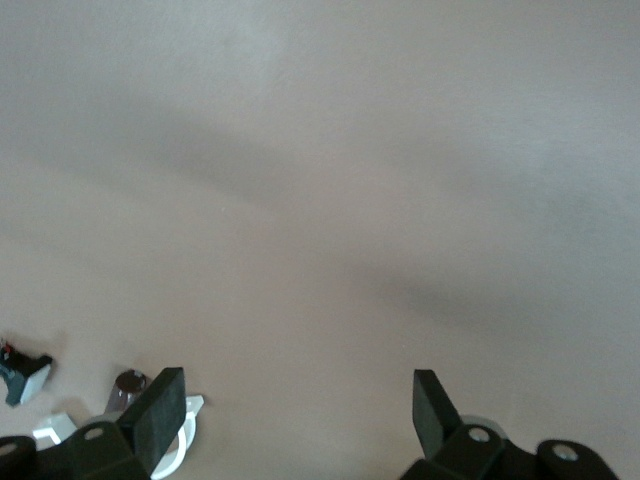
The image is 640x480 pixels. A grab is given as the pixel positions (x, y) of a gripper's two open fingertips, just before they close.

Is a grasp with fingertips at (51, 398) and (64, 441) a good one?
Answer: Yes

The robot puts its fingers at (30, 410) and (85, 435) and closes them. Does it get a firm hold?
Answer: Yes

